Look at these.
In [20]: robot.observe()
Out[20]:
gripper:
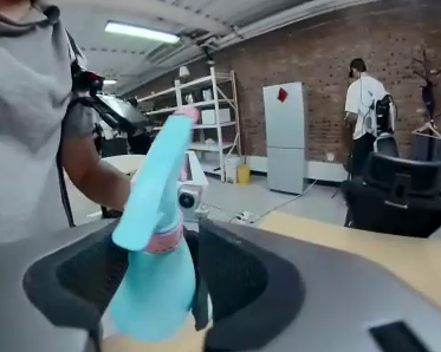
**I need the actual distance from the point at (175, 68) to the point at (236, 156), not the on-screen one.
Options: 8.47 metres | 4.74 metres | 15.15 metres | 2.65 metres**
2.65 metres

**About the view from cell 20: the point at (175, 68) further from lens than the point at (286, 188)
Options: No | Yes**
Yes

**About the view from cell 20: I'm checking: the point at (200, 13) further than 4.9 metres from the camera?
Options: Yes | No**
No

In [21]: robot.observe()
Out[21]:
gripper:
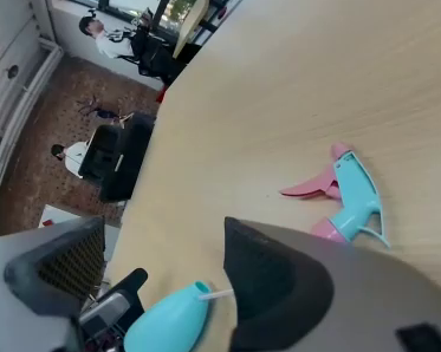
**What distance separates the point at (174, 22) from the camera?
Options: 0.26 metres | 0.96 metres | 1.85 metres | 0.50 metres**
1.85 metres

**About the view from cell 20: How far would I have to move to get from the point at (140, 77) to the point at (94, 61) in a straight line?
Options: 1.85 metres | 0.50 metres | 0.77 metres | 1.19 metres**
1.85 metres

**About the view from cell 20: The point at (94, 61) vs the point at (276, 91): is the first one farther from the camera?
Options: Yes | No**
Yes

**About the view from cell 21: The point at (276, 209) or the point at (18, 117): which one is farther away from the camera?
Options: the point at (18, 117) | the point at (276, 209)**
the point at (18, 117)

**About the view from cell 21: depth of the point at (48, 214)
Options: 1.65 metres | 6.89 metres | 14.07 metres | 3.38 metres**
1.65 metres

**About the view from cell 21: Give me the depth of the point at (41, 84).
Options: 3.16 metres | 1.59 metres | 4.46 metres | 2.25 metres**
1.59 metres

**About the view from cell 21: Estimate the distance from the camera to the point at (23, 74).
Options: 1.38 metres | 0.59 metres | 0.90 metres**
1.38 metres

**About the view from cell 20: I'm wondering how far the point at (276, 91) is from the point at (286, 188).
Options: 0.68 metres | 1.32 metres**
1.32 metres

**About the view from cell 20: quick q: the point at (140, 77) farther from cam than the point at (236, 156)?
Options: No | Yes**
Yes

